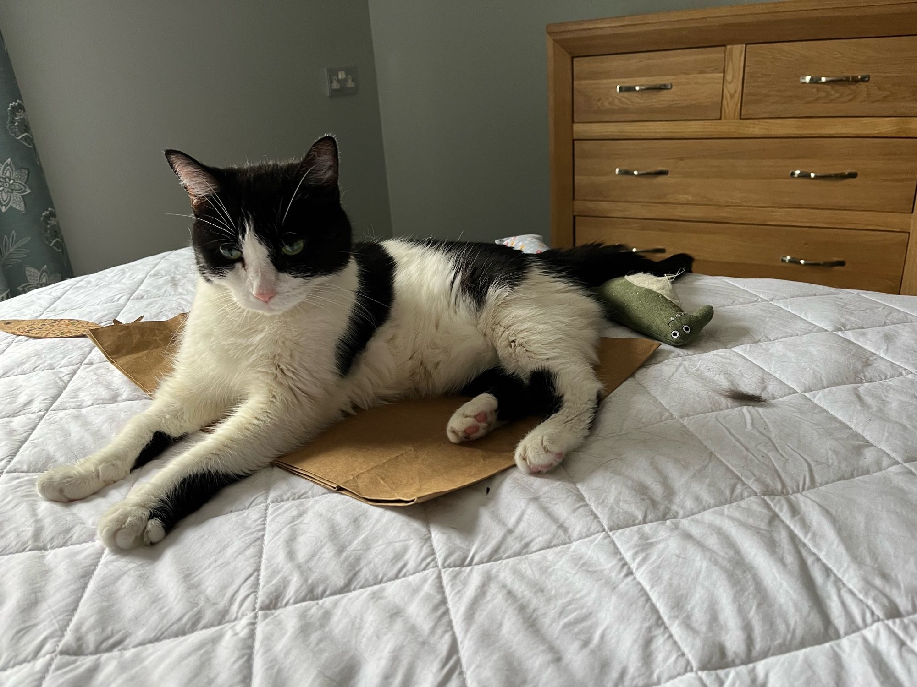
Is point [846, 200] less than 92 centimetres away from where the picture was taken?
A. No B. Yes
A. No
